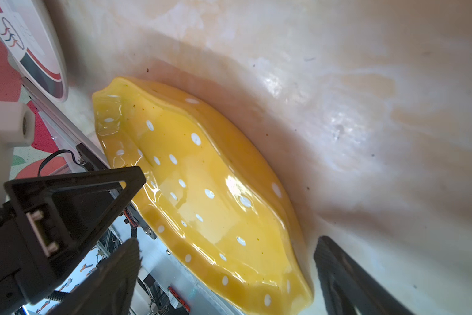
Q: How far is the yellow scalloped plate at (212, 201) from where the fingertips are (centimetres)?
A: Looks like 5.3 cm.
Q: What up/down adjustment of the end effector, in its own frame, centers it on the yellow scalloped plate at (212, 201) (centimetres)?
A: It's 2.0 cm down.
